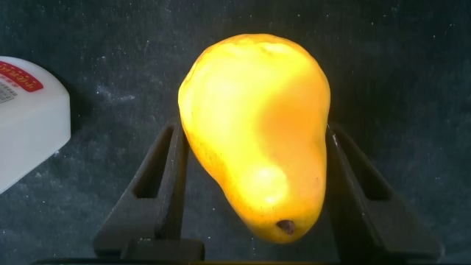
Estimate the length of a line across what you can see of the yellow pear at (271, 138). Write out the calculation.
True span: about 5.8 cm
Endpoints: (185, 134), (324, 141)
Span in pixels = sqrt((324 - 185)^2 + (141 - 134)^2) = 139 px
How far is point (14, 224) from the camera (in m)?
0.177
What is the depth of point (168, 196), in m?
0.086
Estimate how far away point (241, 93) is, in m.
0.087
